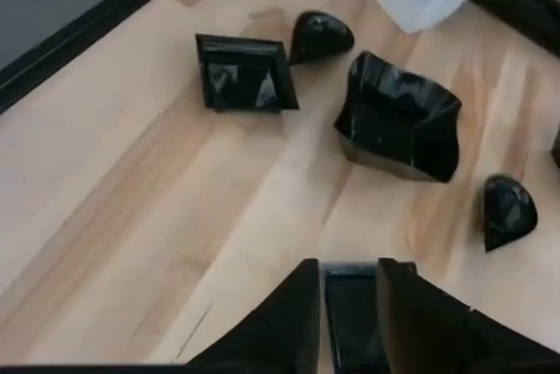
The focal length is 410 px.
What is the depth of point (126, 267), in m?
0.215
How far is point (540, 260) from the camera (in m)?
0.302
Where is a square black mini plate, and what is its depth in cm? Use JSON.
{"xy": [246, 76], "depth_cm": 27.2}
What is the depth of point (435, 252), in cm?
27.5
